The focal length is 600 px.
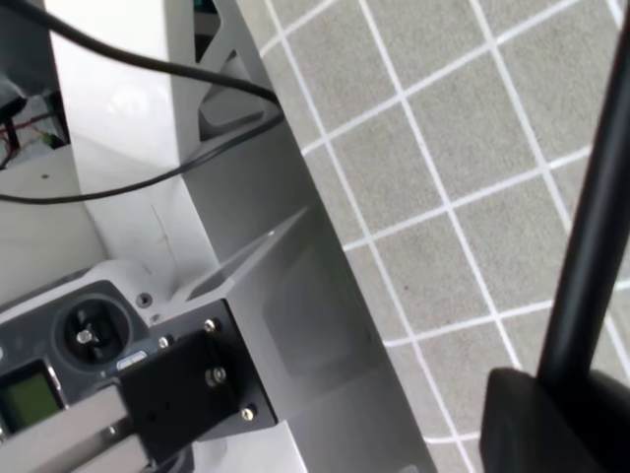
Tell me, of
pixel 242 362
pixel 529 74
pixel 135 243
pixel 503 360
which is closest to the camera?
pixel 529 74

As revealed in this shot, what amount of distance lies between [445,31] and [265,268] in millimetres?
182

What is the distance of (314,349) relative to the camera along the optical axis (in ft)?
1.233

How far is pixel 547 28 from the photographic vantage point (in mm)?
194

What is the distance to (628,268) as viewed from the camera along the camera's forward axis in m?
0.199

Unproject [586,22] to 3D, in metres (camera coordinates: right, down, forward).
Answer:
(0.088, -0.072, 0.187)

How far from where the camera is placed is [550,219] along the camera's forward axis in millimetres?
209

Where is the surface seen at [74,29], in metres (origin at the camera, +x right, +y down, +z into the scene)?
(-0.135, -0.132, 0.355)

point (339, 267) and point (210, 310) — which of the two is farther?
point (339, 267)

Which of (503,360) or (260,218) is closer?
(503,360)

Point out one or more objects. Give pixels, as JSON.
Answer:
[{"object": "pen", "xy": [600, 218]}]

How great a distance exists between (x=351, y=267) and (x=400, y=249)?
26 millimetres

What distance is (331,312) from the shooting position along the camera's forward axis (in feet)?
1.419

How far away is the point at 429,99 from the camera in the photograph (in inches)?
8.72

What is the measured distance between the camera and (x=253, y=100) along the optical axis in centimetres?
44.3

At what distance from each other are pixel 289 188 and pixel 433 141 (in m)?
0.258

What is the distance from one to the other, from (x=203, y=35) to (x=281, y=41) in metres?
0.145

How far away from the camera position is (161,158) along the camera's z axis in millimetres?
404
